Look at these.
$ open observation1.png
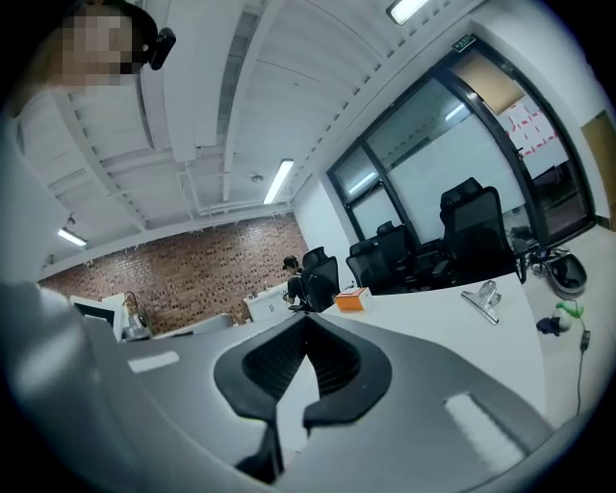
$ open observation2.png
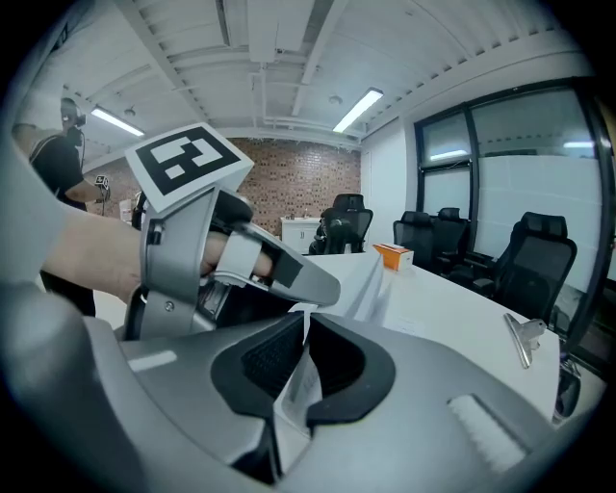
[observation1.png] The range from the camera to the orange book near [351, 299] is 0.6 m.
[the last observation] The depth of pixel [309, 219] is 2.7 m.
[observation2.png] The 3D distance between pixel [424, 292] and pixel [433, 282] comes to 0.1 m.
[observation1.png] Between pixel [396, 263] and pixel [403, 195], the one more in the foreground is pixel [396, 263].
